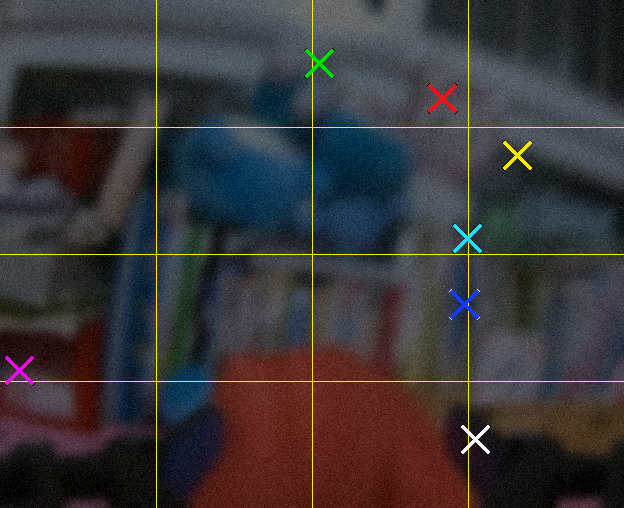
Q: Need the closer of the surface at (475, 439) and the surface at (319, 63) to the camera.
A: The surface at (475, 439) is closer to the camera.
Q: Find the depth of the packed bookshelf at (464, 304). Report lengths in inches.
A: The depth is 24.5 in.
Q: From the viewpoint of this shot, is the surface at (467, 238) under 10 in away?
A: no
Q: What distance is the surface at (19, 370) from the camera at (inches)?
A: Estimated at 18.1 in.
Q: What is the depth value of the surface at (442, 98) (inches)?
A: Roughly 25.2 in.
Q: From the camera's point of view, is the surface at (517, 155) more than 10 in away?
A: yes
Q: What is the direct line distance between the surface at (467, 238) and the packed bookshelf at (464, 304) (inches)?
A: About 3.6 in, straight-line.
